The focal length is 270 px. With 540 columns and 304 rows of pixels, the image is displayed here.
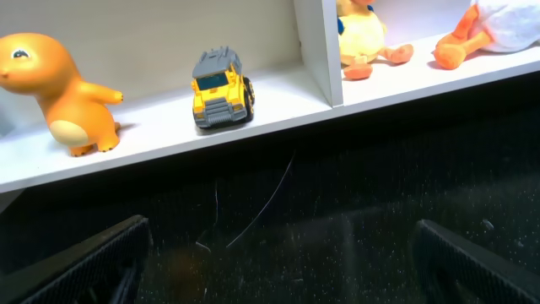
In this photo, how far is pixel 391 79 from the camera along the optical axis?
312mm

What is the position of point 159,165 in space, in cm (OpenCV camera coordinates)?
(-17.6, 2.2, 46.3)

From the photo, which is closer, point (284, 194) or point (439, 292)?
point (439, 292)

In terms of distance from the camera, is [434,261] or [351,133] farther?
[351,133]

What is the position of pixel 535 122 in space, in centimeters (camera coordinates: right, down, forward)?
(34.7, -3.8, 34.7)

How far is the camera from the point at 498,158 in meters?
0.310

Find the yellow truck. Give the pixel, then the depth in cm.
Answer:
(221, 88), 28.9 cm

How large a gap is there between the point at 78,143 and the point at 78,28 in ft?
0.684

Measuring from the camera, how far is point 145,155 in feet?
1.024

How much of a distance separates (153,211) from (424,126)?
39.8 centimetres

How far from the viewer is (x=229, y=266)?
0.881 ft

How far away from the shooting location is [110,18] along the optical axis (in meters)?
0.404

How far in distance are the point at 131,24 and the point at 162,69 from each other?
7.8 centimetres

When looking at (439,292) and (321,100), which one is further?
(321,100)

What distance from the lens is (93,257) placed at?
7.2 centimetres

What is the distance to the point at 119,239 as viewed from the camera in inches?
3.28

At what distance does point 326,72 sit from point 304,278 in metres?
0.202

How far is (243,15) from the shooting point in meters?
0.414
